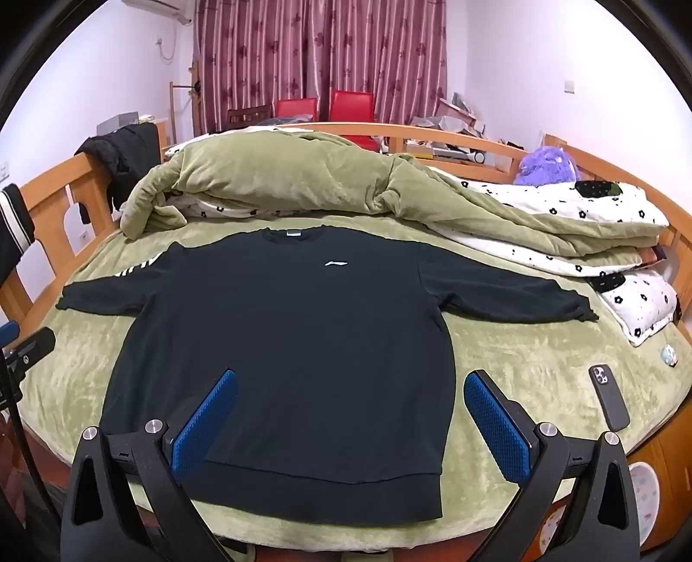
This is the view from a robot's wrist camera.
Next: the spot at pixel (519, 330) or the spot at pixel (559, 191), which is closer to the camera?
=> The spot at pixel (519, 330) sits closer.
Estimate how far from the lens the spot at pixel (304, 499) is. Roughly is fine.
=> Somewhere near 22 centimetres.
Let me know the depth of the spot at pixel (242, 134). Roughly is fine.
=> Estimated at 70 centimetres.
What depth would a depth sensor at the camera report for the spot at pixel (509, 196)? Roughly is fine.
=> About 74 centimetres.
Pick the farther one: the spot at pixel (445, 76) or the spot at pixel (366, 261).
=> Probably the spot at pixel (445, 76).
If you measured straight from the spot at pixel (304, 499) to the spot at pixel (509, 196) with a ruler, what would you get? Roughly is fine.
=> That's roughly 95 centimetres.
